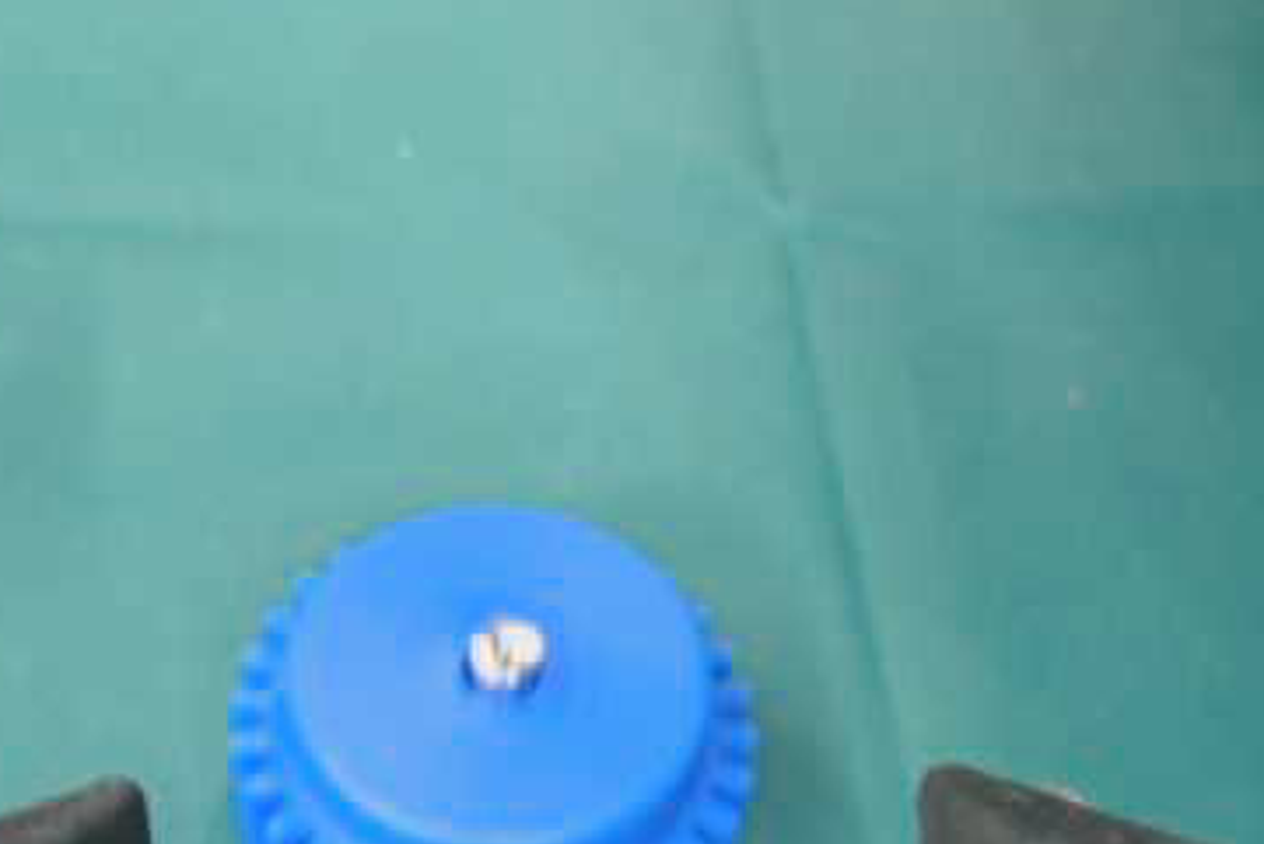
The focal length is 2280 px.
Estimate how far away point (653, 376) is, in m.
0.469
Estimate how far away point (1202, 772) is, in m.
0.423
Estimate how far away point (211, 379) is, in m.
0.457
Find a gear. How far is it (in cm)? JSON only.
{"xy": [488, 723], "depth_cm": 36.7}
